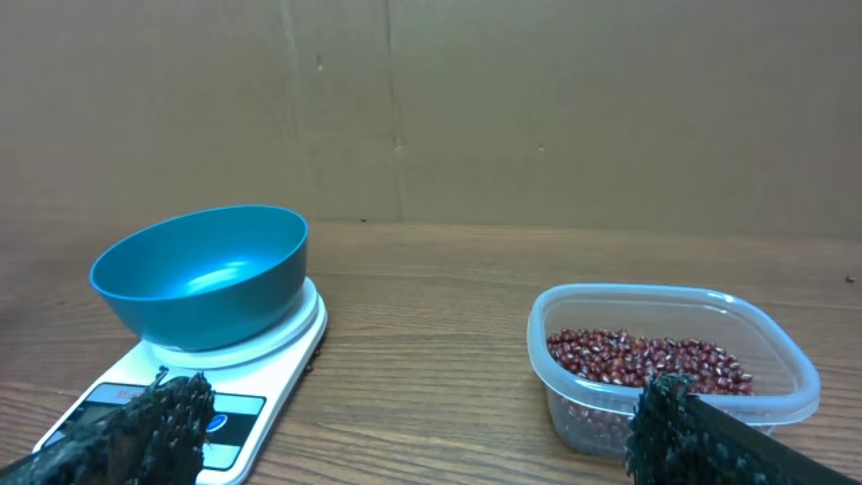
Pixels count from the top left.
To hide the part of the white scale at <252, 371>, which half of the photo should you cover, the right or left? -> left
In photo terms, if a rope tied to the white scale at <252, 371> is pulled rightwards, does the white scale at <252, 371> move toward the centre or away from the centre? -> toward the centre
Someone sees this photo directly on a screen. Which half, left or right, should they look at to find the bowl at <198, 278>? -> left
